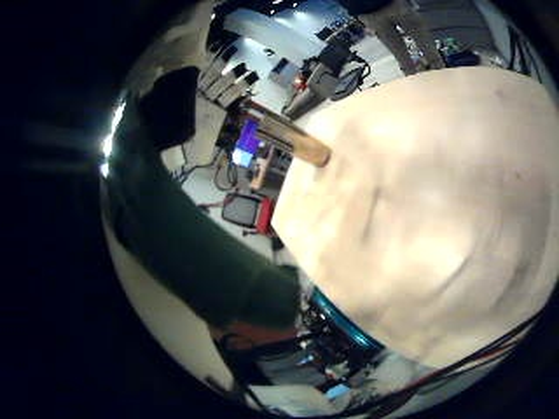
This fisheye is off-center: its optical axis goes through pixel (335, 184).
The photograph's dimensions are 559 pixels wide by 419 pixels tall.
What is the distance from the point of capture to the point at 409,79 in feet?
0.999

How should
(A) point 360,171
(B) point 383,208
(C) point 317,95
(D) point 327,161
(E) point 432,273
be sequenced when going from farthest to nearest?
(C) point 317,95, (D) point 327,161, (A) point 360,171, (B) point 383,208, (E) point 432,273

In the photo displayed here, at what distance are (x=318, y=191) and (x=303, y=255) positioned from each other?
21.8 cm

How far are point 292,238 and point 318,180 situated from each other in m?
0.239

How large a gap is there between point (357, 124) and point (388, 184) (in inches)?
9.52

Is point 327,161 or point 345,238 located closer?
point 345,238

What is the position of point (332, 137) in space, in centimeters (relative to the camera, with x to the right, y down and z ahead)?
(-1.6, -18.0, 48.1)

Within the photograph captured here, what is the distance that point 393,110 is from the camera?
1.031 ft

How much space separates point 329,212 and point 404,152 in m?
0.245

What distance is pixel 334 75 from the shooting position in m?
1.396

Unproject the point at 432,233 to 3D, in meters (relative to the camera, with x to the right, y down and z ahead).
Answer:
(0.156, 0.080, 0.178)

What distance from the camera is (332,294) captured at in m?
0.261

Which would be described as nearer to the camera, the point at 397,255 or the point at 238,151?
the point at 397,255

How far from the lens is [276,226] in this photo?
0.610 m

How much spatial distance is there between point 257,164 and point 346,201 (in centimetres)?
178.8

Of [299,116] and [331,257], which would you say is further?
[299,116]

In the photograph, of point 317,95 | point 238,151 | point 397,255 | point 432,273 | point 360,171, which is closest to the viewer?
point 432,273

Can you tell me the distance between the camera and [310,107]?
3.081m

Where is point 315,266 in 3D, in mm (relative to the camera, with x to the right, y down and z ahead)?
(-61, 231, 331)

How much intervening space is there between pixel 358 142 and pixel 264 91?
4.634 meters

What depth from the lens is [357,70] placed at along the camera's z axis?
1134 mm

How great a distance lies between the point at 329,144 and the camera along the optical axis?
483 millimetres

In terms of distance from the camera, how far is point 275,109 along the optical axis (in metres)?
3.594
